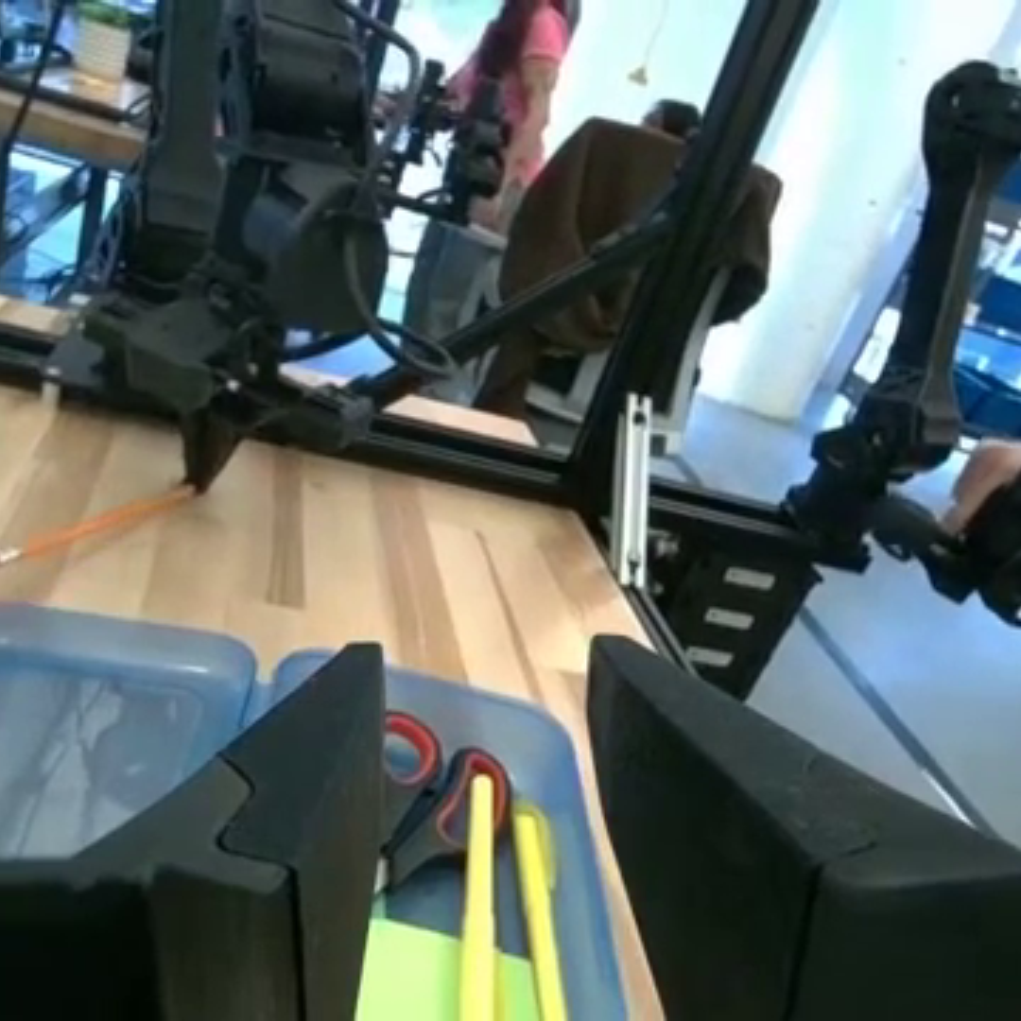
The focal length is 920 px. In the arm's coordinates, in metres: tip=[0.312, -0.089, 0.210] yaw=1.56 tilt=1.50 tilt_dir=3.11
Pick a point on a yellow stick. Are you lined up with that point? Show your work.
Yellow stick: at (477, 917)
Going straight down, the gripper lands: below the image
Gap right in the image ≈ 0.081 m
Gap up in the image ≈ 0.158 m
Image right, in the arm's axes = (cos(yaw), sin(yaw)) = (cos(1.56), sin(1.56)) = (0.011, 1.000)
Image up, in the arm's axes = (-sin(yaw), cos(yaw)) = (-1.000, 0.011)
Move = gap right * image right + gap up * image up = 0.081 * (0.011, 1.000) + 0.158 * (-1.000, 0.011) = (-0.157, 0.083) m
New position = tip + move = (0.312, -0.089) + (-0.157, 0.083) = (0.155, -0.006) m
Distance to move = sqrt((-0.157)^2 + 0.083^2) = 0.178 m
Lined up (within 0.02 m)? 0.178 >= 0.02, so no
